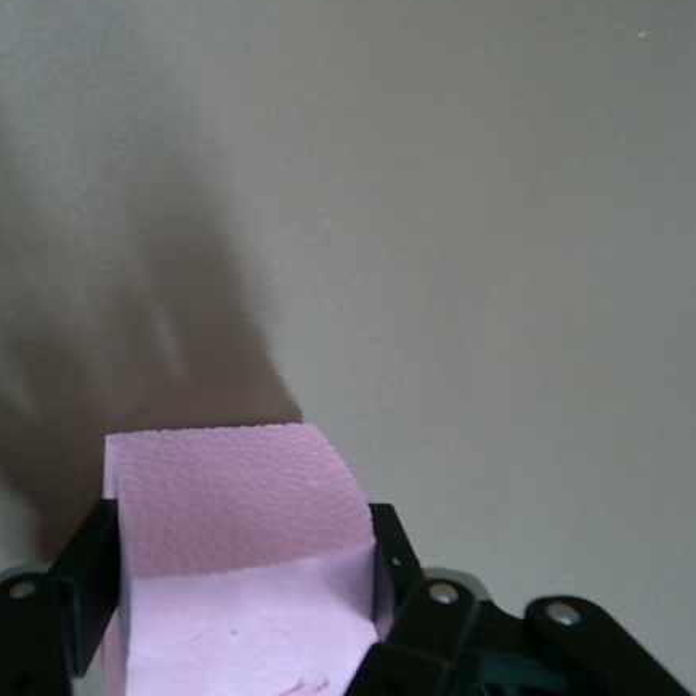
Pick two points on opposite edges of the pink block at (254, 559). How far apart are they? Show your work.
Physical size ≈ 5.2 cm
Endpoints: (124, 561), (373, 559)
Apparent size = √((373 - 124)² + (561 - 559)²) = 249 px
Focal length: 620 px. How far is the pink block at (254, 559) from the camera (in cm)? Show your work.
Distance from the camera = focal length × physical size / apparent size = 620 × 5.2 / 249 = 12.9 cm
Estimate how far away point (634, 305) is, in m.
0.23
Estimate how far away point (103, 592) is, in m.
0.14
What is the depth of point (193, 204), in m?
0.15
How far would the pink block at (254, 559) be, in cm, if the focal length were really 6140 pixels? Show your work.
Distance from the camera = focal length × physical size / apparent size = 6140 × 5.2 / 249 = 128.2 cm
